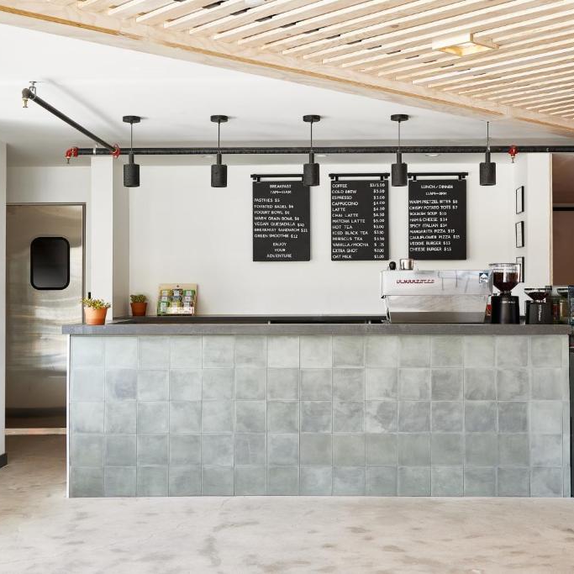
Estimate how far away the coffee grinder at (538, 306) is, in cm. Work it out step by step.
Edge pixels: (538, 288), (538, 324)
True size ~ 24.0 cm
Size in the image = 324 - 288 = 36 px
Focal length ~ 690 px
Distance = focal length * true size / size in the image = 690 * 24.0 / 36 = 460.0 cm
